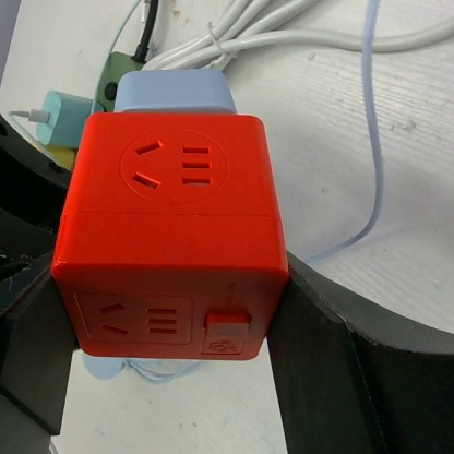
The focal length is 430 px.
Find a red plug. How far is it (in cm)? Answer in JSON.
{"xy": [170, 267], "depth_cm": 10.4}
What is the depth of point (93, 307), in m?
0.12
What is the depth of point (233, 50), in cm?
27.8
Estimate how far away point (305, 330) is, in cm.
9.6
